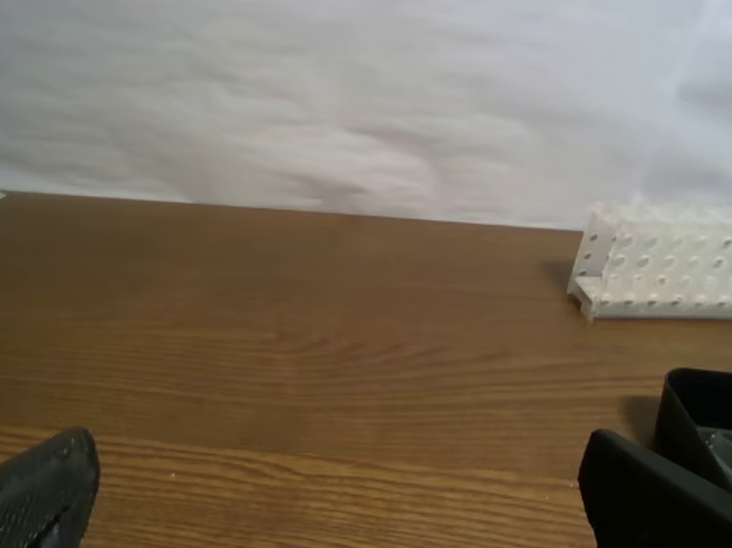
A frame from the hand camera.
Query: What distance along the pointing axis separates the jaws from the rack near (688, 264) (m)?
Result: I'd say 0.331 m.
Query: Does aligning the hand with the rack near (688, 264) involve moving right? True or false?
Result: true
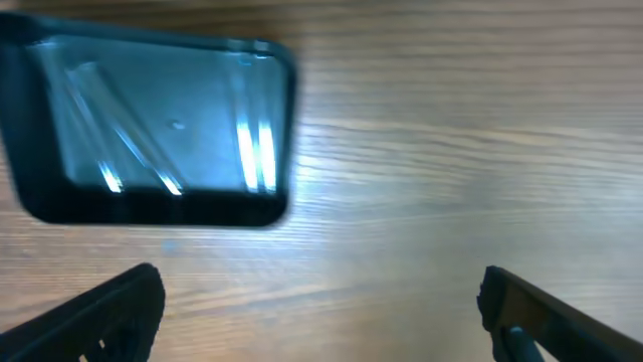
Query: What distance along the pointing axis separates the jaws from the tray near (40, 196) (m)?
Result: I'd say 0.126 m.
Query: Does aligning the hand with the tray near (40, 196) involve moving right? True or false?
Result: false
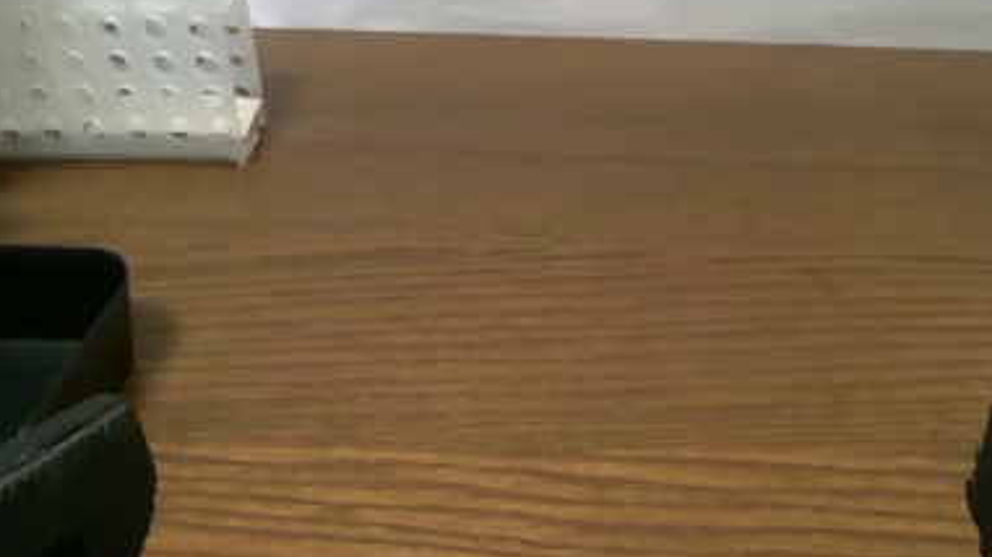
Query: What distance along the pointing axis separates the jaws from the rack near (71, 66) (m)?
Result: I'd say 0.332 m.
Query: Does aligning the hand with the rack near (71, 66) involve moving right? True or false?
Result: false
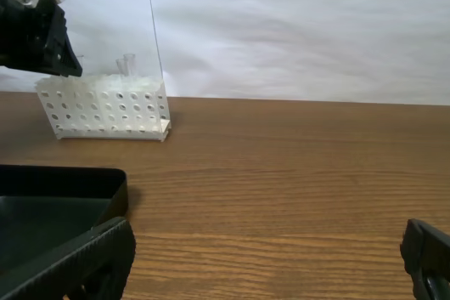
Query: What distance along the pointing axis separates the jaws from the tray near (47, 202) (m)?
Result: I'd say 0.185 m.
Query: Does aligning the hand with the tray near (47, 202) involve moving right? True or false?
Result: false
